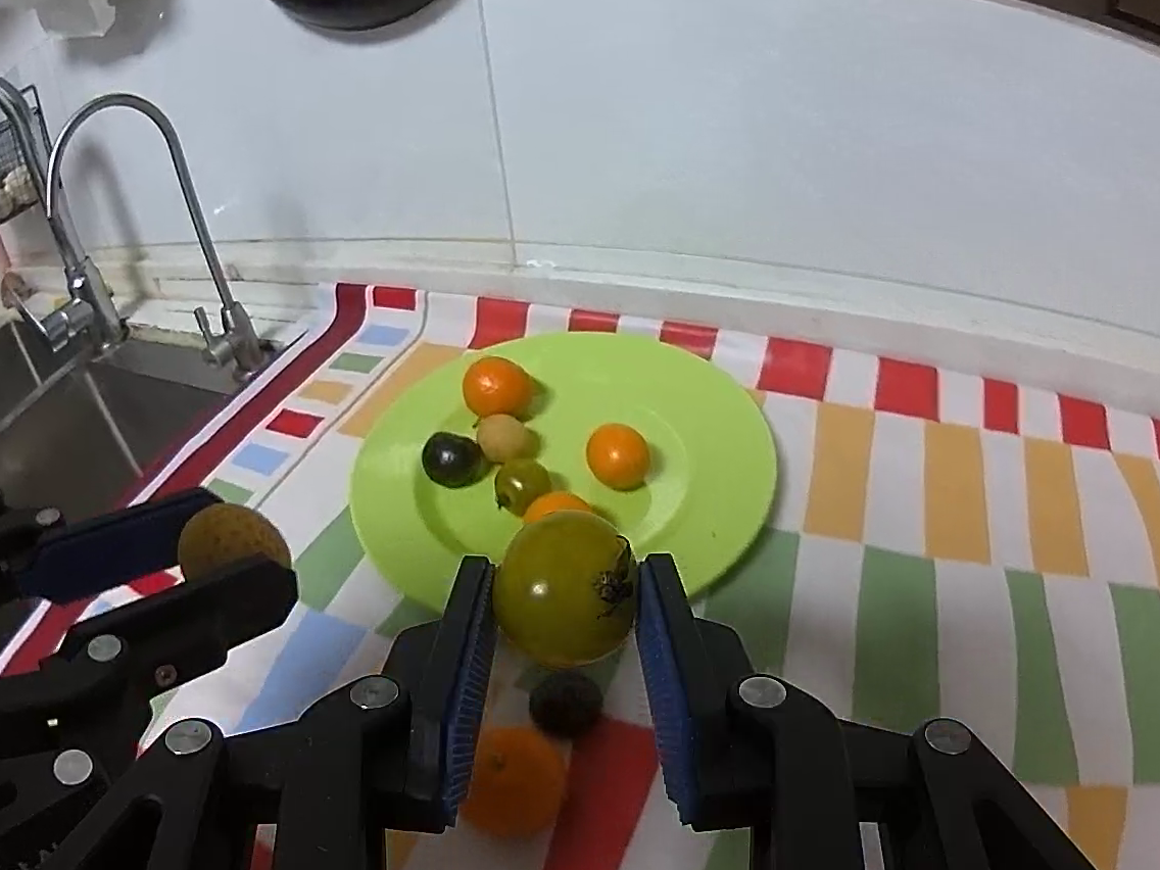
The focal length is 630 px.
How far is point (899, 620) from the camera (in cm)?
23.6
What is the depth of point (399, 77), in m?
0.381
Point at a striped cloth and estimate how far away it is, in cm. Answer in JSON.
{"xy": [1035, 567], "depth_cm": 24.2}
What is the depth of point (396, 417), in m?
0.356
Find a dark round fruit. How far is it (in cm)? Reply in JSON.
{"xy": [565, 705], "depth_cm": 20.8}
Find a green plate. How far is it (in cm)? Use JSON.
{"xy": [701, 506], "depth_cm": 29.0}
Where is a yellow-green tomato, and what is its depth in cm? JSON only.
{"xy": [565, 580], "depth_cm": 10.6}
